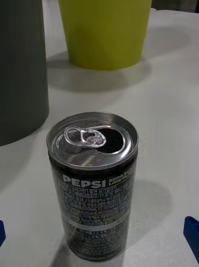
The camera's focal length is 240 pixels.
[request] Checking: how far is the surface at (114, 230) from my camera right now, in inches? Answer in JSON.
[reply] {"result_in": 6.4}
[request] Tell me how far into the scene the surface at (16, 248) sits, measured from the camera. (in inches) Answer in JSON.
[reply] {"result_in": 7.5}
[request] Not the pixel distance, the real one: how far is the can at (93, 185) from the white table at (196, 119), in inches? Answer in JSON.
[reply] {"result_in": 10.2}
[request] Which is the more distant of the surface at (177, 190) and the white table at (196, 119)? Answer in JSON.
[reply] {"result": "white table at (196, 119)"}
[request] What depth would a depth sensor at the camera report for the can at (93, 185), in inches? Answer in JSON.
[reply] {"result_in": 5.0}
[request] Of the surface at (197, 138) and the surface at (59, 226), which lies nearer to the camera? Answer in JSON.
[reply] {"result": "surface at (59, 226)"}
